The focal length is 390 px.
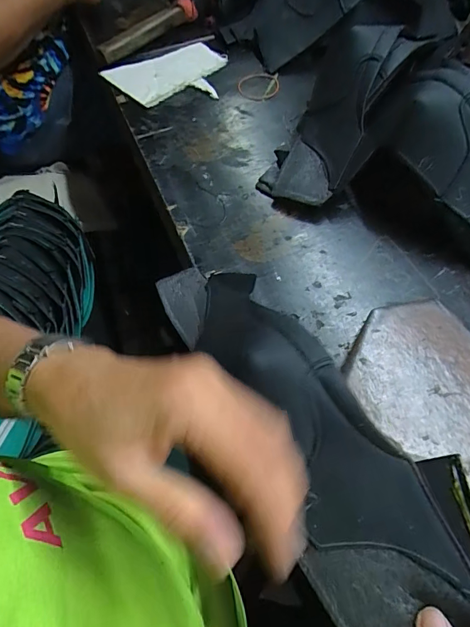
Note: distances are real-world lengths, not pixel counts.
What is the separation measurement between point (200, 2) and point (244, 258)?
0.437 meters

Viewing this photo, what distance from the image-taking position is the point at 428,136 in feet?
1.164

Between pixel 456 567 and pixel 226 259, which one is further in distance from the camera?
pixel 226 259

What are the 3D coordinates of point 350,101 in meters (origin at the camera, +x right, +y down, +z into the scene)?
(0.121, -0.223, 0.413)

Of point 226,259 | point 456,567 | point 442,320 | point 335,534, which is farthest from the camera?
point 226,259

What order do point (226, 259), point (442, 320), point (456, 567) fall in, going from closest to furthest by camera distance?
point (456, 567)
point (442, 320)
point (226, 259)

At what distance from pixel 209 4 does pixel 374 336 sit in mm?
549

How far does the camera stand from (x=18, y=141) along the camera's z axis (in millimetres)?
761

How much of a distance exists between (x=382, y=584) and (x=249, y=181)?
15.81 inches

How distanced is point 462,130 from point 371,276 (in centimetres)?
14.9

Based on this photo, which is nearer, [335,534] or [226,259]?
[335,534]

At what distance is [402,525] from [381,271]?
257mm

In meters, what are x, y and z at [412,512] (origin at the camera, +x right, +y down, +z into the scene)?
(0.096, 0.108, 0.214)

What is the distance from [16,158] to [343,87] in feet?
2.203

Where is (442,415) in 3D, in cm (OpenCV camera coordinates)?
(16.8, 8.2, 31.9)

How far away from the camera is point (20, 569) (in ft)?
0.622

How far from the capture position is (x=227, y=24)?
1.916 feet

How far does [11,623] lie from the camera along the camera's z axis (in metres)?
0.176

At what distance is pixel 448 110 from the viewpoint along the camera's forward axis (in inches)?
13.53

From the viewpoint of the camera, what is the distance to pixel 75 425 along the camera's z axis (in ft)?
0.599

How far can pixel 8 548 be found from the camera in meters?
0.190

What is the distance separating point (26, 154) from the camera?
785 millimetres

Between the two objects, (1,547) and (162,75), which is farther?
(162,75)
